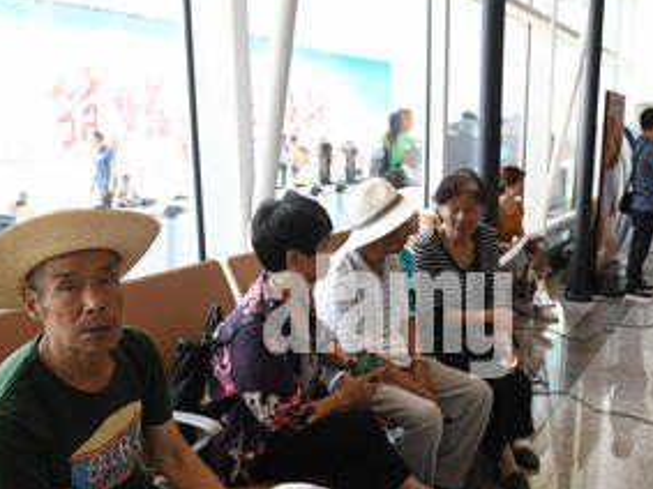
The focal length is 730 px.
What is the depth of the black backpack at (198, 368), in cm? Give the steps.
Edge pixels: (216, 305), (189, 413)
True size: about 31.9 cm
Apparent size = sqrt((216 - 189)^2 + (413 - 305)^2) = 111 px
Depth = focal length * true size / apparent size = 730 * 31.9 / 111 = 209.8 cm
